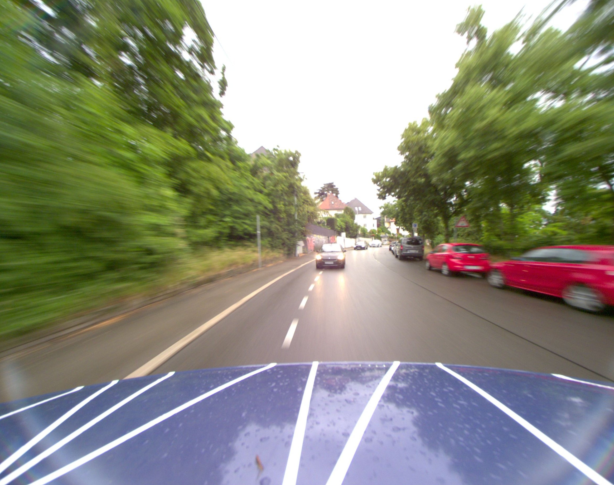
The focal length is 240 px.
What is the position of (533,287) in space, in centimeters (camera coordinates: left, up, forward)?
(-591, -119, 603)

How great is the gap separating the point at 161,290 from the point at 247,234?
10334mm

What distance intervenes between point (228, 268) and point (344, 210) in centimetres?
4718

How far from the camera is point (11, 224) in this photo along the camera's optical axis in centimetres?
361

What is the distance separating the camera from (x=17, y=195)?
13.5ft

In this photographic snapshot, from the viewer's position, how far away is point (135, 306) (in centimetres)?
558

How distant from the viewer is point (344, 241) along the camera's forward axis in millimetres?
48755

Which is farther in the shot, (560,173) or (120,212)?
(560,173)

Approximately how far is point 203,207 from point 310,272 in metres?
6.18

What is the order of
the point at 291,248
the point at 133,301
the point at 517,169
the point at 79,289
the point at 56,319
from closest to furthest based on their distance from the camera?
1. the point at 56,319
2. the point at 79,289
3. the point at 133,301
4. the point at 517,169
5. the point at 291,248

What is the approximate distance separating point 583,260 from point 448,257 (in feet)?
16.9

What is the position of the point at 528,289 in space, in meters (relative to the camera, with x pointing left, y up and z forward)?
(-5.86, -1.24, 6.12)

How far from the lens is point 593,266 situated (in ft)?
15.6

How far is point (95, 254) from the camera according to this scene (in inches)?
199

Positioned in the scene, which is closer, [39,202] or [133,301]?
[39,202]

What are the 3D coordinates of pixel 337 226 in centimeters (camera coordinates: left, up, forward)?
(-550, 292, 4292)

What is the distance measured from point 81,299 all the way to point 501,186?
44.0 ft

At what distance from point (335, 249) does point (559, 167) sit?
1121 cm

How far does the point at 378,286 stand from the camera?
891 centimetres

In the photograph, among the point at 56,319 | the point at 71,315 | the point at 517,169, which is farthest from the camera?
the point at 517,169

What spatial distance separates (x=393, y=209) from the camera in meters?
39.5

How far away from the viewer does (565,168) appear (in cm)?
749
